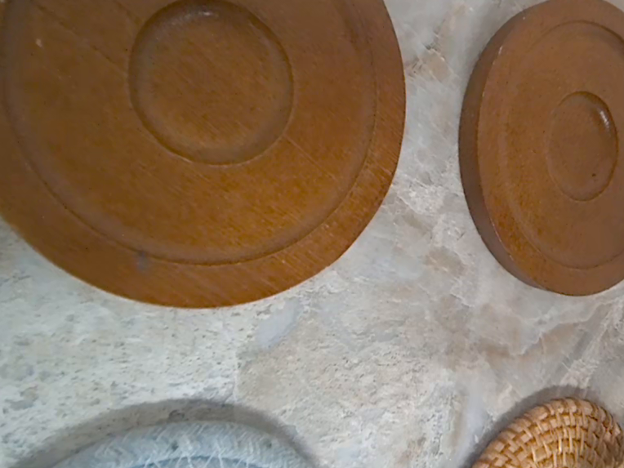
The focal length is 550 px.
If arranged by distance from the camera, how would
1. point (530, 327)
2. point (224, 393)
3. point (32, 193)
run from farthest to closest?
point (530, 327)
point (224, 393)
point (32, 193)

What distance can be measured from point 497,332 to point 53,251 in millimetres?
143

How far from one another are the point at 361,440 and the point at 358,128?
0.315ft

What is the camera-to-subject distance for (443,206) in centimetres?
19.1

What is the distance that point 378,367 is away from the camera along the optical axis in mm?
189

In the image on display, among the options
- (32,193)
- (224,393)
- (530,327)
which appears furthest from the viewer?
(530,327)

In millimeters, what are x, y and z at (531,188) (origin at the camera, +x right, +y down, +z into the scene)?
(81, -15, 192)

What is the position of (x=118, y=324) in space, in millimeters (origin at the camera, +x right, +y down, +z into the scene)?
(-47, 21, 164)

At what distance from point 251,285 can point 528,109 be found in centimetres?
11.2

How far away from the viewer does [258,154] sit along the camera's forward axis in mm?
161

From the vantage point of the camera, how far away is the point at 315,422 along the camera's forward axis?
18.4 centimetres

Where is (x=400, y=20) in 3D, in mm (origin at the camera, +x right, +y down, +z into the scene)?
(30, -66, 179)

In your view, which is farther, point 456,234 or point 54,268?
point 456,234

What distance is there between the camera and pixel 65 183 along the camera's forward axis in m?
0.149

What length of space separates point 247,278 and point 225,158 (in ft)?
0.102

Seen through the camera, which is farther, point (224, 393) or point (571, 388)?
point (571, 388)

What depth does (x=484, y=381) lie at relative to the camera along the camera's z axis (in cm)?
20.4

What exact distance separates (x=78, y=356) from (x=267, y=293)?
0.154ft

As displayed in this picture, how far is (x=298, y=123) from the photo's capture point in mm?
163

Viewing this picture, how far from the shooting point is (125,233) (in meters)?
0.154

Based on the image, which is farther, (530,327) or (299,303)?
(530,327)

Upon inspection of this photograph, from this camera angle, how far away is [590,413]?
0.217 m

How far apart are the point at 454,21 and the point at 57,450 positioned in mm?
164
